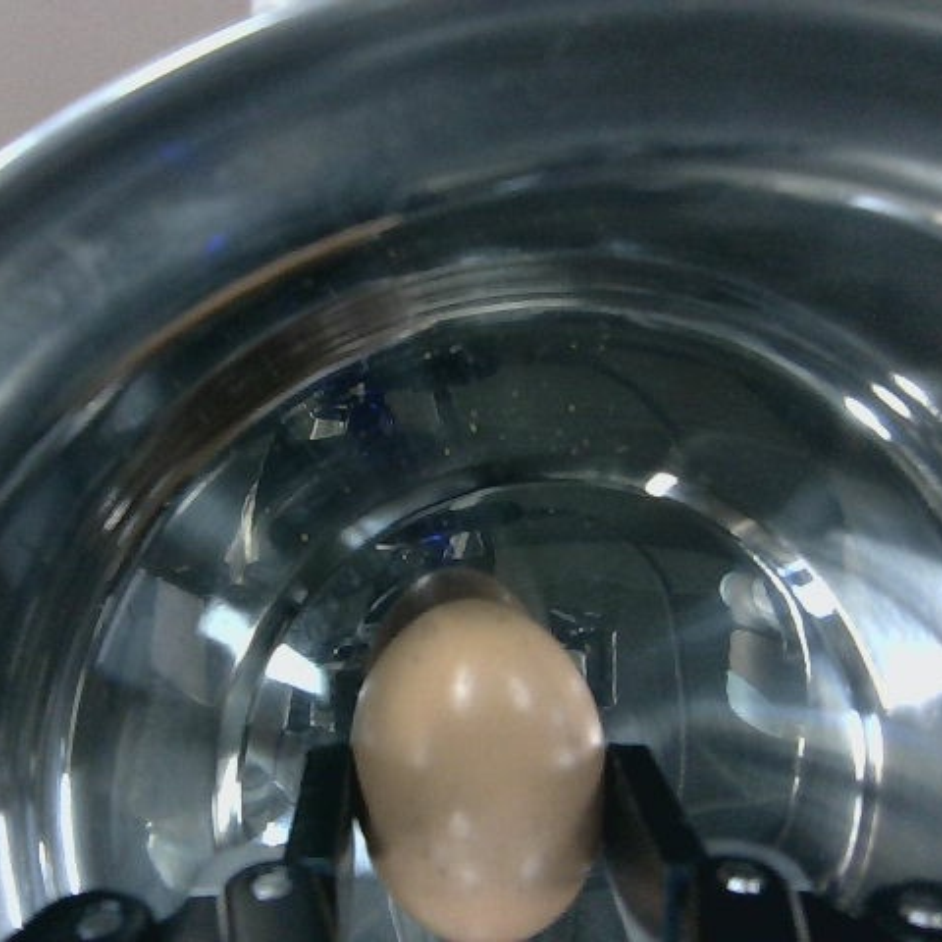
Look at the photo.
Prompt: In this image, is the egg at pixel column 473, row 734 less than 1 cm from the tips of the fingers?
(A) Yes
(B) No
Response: (B) No

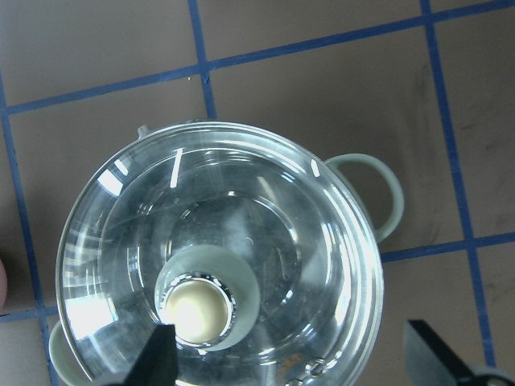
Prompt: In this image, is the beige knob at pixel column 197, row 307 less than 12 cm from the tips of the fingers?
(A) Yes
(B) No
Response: (A) Yes

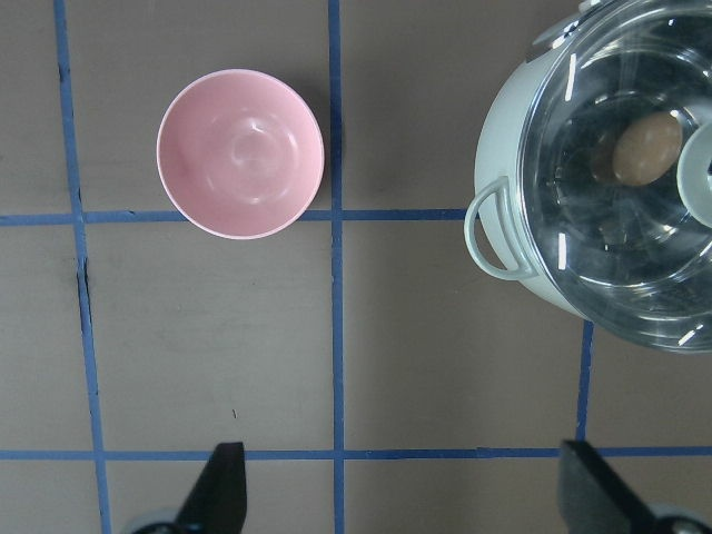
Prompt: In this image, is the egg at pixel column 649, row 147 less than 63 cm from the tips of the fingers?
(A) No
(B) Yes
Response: (B) Yes

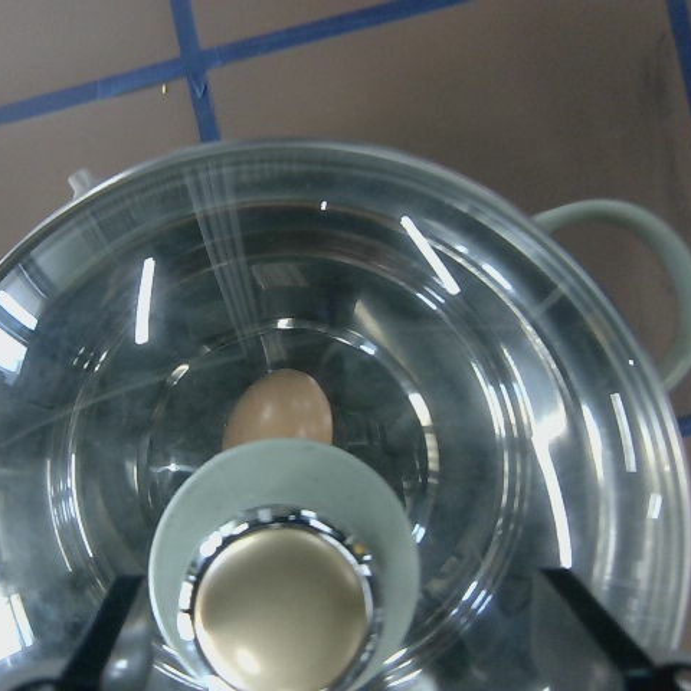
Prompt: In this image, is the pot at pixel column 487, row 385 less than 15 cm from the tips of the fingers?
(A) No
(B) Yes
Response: (B) Yes

